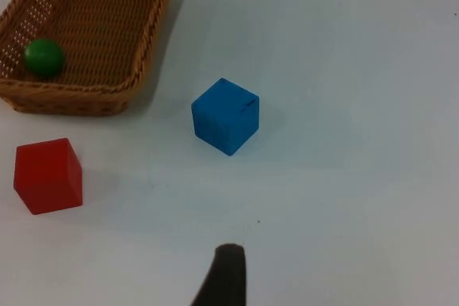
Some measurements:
Suppose a caption reads 'the blue cube located at [225, 112] appears on the right side of the red cube located at [47, 181]'. Is the caption in error? Answer: no
Which way would you flick the green ball, right or left from the camera's view, to widen its gap to the blue cube located at [225, 112]? Answer: left
If this photo were mirrored left to right, would the green ball end up on the right half? Answer: yes
If you crop this photo from the top edge downward, is the blue cube located at [225, 112] the last of the two to be cut away, compared with the red cube located at [47, 181]? Answer: no
